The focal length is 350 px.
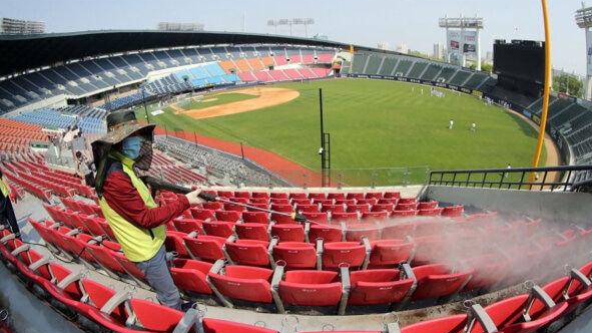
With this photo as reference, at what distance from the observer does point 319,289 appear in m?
3.68

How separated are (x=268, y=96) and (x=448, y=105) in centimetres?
2293

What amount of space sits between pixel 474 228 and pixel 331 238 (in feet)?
8.67

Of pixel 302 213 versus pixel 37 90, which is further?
pixel 37 90

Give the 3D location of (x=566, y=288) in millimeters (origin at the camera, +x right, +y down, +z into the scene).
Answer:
(2661, 1198, 3475)

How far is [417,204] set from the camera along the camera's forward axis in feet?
32.8

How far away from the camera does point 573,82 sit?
220 ft

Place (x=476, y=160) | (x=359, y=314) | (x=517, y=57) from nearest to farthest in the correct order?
(x=359, y=314)
(x=476, y=160)
(x=517, y=57)

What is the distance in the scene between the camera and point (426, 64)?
6256 centimetres

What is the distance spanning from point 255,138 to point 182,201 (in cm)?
2606

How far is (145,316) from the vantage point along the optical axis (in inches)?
121

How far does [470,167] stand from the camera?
2128 cm

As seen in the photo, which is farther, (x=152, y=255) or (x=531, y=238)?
(x=531, y=238)

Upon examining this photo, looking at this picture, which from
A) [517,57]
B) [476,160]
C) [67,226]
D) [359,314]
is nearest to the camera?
[359,314]

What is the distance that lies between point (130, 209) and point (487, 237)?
517 cm

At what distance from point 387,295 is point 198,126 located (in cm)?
3232

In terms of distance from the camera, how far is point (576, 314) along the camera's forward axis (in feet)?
10.7

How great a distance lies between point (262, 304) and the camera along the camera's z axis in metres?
4.27

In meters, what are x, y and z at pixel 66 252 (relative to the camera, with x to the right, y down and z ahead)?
(-3.69, 1.38, 5.61)

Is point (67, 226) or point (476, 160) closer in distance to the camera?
point (67, 226)

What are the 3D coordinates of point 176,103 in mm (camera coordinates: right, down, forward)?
(-15498, -8138, 45558)

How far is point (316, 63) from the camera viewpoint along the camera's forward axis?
2951 inches

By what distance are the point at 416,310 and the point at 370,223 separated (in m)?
3.48
